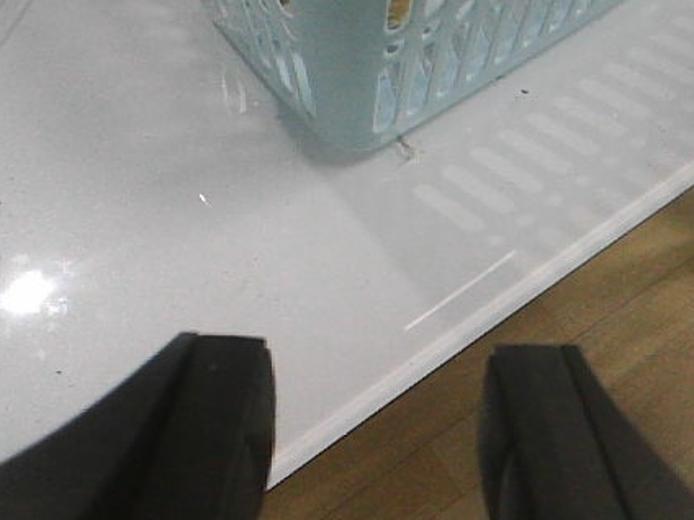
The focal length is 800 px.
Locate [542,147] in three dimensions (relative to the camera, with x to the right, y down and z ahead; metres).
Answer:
(0.103, -0.059, 0.414)

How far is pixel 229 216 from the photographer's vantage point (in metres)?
0.399

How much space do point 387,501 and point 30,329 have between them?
0.773 meters

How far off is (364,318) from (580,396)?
0.902 ft

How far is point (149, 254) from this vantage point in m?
0.391

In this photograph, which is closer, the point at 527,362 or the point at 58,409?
the point at 527,362

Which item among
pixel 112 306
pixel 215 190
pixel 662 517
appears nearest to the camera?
pixel 662 517

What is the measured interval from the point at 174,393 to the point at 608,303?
119.1 centimetres

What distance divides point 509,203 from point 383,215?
2.51 inches

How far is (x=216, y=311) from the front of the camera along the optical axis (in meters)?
0.377

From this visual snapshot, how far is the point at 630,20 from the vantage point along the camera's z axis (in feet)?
1.485

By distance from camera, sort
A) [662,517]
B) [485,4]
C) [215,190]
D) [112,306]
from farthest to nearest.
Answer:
[215,190] > [112,306] > [485,4] > [662,517]

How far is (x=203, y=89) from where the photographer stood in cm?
43.4

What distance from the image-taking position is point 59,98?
434 millimetres

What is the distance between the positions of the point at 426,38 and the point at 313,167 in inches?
3.95

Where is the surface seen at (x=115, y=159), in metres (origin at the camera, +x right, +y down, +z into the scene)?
(-0.118, -0.052, 0.415)

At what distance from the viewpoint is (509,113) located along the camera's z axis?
1.391 feet

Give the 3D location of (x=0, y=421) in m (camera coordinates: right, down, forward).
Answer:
(-0.146, 0.068, 0.356)

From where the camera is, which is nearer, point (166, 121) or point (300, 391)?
point (300, 391)

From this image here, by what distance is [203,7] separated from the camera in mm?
448

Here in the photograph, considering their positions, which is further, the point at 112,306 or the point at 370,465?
the point at 370,465

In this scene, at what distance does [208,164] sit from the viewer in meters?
0.413

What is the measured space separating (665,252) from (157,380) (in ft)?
4.140
